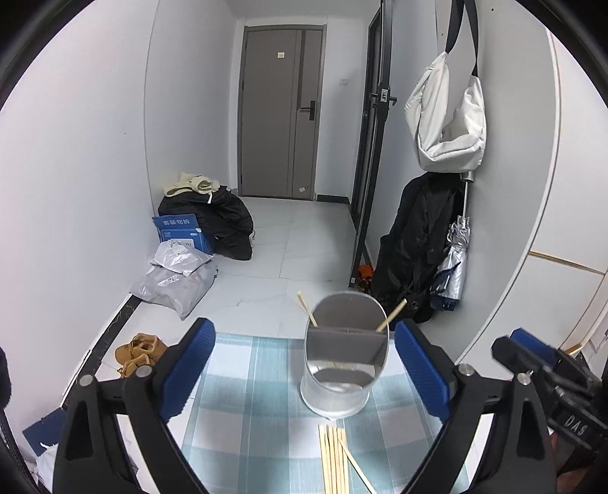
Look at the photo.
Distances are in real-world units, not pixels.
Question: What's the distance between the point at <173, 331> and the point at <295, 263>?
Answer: 82.4 centimeters

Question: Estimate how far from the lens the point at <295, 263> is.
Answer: 145.2 centimeters

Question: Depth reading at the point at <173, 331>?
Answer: 90.0 centimeters

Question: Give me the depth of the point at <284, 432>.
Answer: 28.3 centimeters

